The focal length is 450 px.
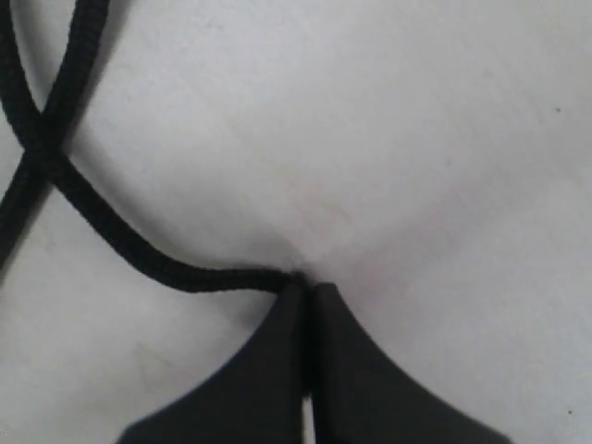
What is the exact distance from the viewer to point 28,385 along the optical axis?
0.407 feet

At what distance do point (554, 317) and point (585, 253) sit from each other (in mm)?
19

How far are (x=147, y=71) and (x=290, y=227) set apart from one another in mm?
48

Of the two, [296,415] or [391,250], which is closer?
[296,415]

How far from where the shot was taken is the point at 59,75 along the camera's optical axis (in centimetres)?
10.1

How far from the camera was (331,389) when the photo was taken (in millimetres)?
70

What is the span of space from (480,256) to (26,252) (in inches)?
4.41

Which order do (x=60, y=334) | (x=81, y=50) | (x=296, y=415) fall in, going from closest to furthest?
1. (x=296, y=415)
2. (x=81, y=50)
3. (x=60, y=334)

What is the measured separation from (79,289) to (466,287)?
9.8 cm

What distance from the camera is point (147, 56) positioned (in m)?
0.10

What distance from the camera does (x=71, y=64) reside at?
0.10 m

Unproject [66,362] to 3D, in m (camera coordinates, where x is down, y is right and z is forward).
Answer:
(0.042, -0.061, 0.123)

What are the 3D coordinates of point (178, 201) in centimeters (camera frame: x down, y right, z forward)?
(-0.1, -2.8, 10.8)

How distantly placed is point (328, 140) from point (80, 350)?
0.09 metres

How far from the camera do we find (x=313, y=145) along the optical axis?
10.5 cm

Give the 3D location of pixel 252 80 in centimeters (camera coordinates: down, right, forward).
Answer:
(-2.7, -1.0, 10.2)

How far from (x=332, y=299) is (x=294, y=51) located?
0.186 ft

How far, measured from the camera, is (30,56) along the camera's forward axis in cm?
10.2

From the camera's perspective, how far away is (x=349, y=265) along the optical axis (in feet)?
0.37

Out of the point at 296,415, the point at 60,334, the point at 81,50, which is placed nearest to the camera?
the point at 296,415

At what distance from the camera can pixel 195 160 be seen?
106 millimetres

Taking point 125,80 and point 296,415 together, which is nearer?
point 296,415
